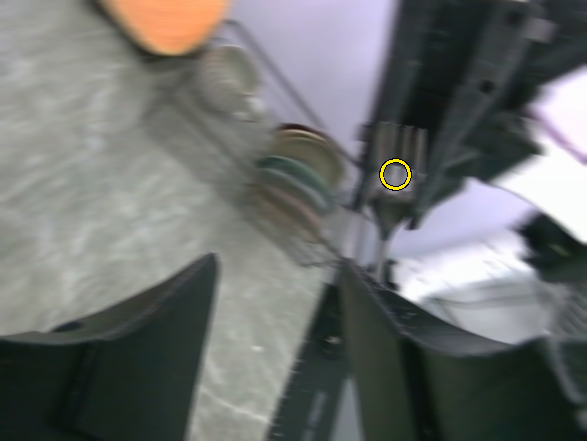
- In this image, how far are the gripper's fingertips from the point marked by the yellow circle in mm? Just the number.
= 80
